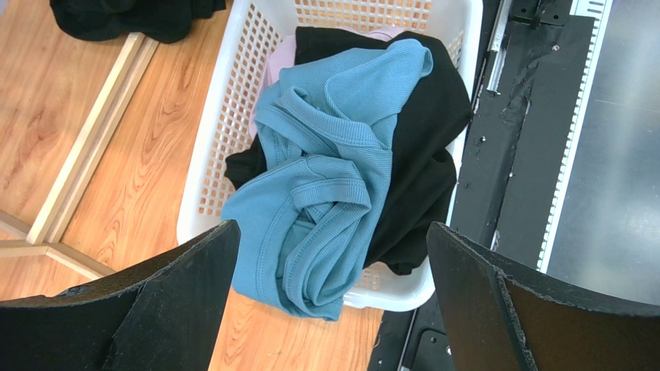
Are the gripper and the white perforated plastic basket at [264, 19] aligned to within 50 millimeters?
No.
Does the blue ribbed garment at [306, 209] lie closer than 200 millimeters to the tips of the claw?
Yes.
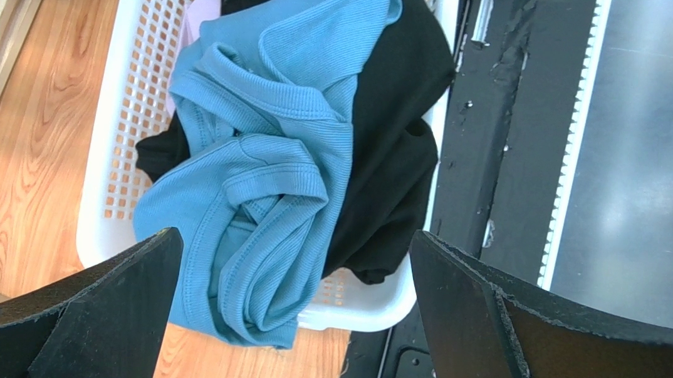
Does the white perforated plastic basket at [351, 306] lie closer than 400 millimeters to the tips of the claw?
Yes.
